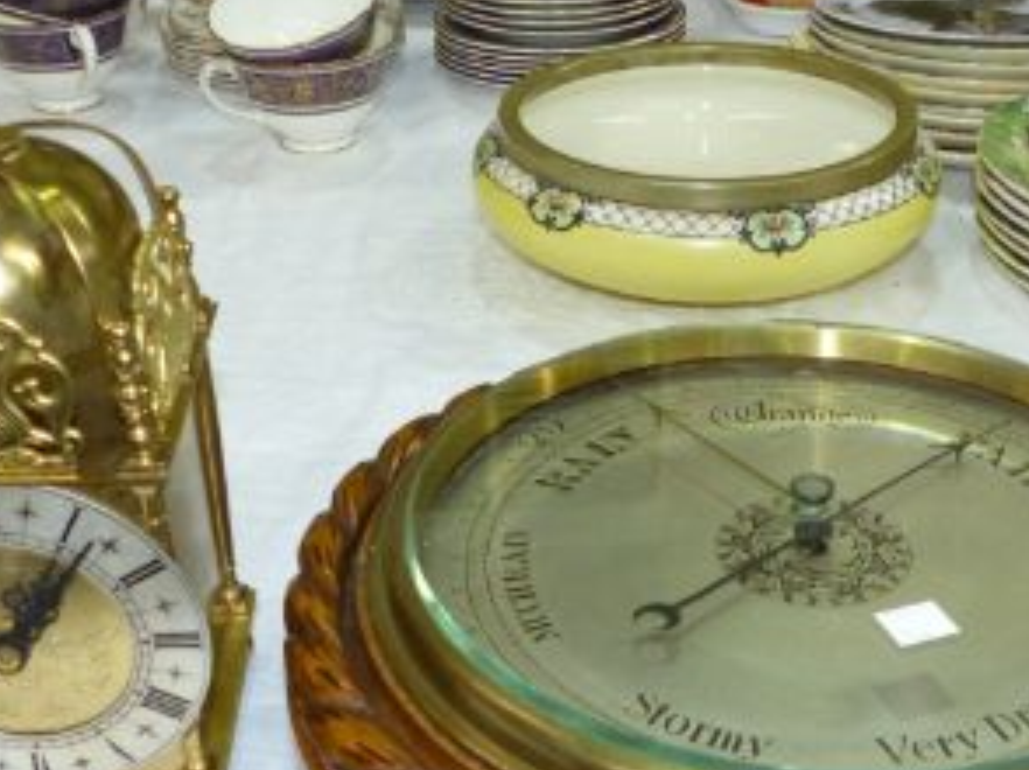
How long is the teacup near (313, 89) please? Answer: Somewhere around 0.10 m.
